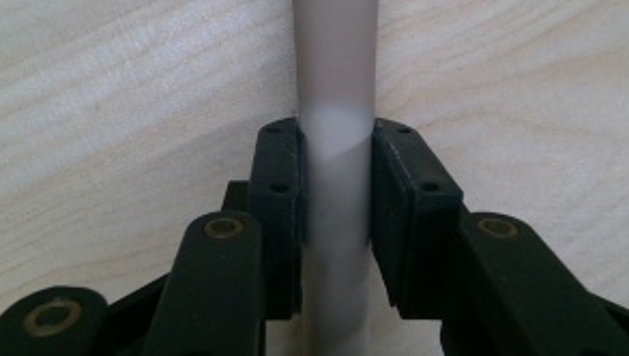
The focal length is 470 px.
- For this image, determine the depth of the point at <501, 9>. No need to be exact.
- Approximately 11 centimeters.
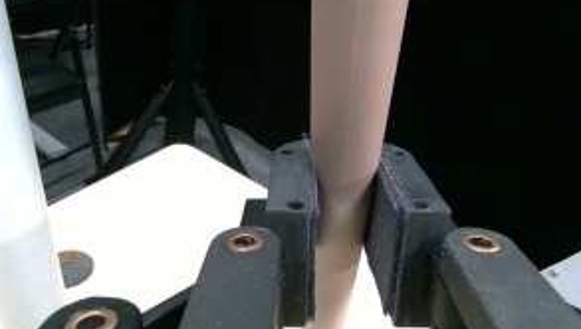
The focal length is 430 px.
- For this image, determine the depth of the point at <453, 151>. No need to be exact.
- Approximately 122 centimeters.
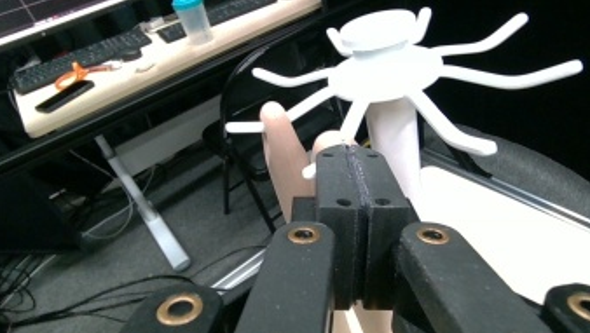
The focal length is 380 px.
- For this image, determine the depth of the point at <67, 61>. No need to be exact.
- Approximately 134 centimeters.
